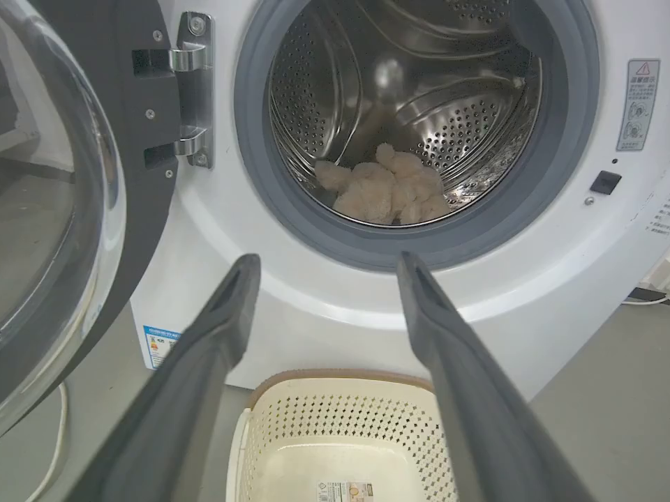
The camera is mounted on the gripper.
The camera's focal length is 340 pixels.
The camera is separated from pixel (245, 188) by 37.4 cm.
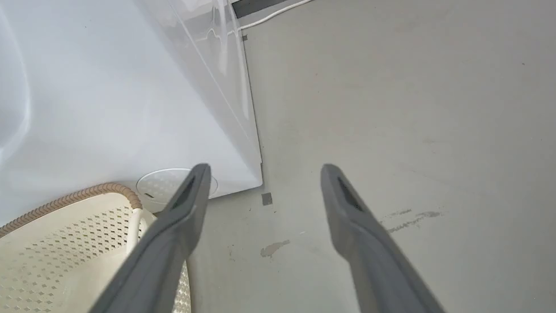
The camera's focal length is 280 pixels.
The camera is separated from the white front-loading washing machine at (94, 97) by 23.5 cm.
